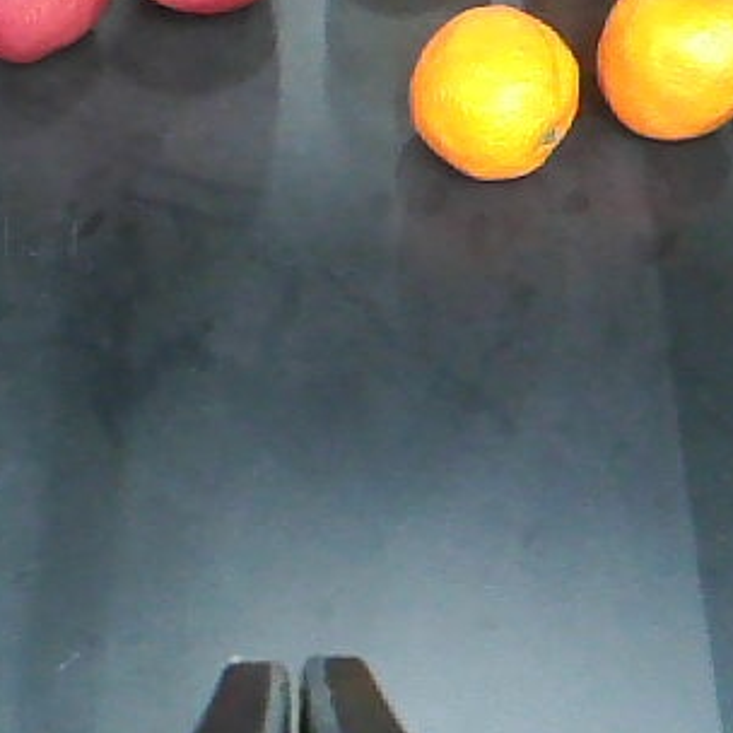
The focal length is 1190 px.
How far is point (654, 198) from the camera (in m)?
0.56
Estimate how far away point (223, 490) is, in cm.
49.7
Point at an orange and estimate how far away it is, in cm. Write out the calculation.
Position in the image: (497, 78)
Opposite edges: (425, 45), (563, 137)
Apparent size = √((563 - 425)² + (137 - 45)²) = 166 px
True size ≈ 7.3 cm
Depth = focal length × true size / apparent size = 1190 × 7.3 / 166 = 52.3 cm
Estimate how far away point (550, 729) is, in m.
0.46
